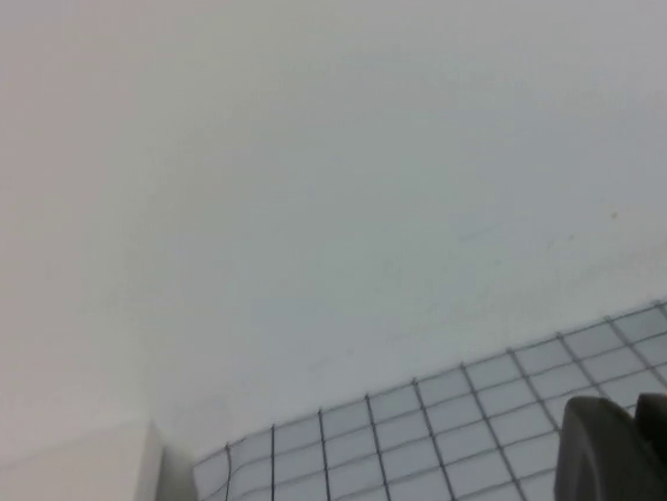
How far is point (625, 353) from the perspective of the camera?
72.7 cm

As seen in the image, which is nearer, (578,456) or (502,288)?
(578,456)

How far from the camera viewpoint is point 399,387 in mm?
803

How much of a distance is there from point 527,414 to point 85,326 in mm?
447

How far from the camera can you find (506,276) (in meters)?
0.761

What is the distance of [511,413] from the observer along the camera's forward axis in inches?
27.37

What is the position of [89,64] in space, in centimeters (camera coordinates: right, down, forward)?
(-20.6, -15.8, 62.1)

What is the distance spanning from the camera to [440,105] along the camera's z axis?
0.671 metres

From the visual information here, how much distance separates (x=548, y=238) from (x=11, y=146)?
526 mm

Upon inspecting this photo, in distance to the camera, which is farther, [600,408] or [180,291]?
[180,291]

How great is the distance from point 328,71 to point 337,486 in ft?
1.265

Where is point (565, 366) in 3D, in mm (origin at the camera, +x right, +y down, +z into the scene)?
(240, 120, 738)

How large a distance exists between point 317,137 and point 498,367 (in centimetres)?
32.2

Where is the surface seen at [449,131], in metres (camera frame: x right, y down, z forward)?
(0.111, -0.114, 0.682)

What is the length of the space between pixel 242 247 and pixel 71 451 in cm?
30.2

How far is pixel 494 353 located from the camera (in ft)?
2.610

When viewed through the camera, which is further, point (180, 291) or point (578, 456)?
point (180, 291)

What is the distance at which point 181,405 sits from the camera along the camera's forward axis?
30.91 inches

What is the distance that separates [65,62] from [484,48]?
1.192ft

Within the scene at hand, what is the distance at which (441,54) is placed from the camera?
0.647 metres

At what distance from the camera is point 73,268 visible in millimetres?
700
